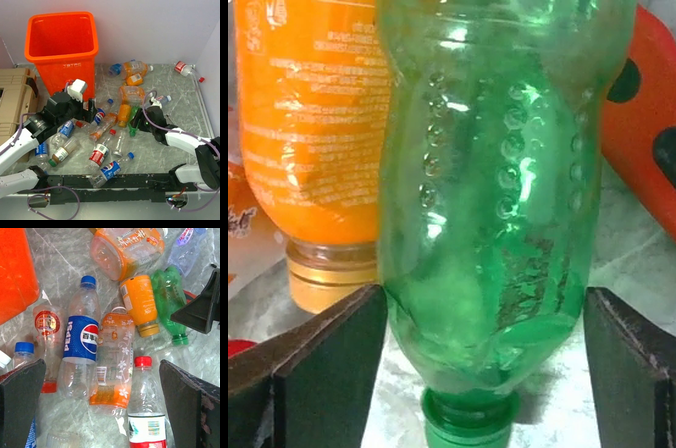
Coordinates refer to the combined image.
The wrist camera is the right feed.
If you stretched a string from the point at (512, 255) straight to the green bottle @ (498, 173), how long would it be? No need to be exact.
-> 0.02 meters
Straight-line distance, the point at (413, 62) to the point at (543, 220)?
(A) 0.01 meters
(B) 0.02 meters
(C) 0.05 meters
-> C
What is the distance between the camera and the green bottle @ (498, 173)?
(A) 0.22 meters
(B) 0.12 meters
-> B
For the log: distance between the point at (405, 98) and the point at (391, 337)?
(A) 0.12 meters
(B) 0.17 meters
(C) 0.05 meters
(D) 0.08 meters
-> A
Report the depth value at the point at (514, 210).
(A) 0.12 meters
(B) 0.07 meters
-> A
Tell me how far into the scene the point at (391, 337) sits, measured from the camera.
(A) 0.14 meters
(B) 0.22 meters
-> B
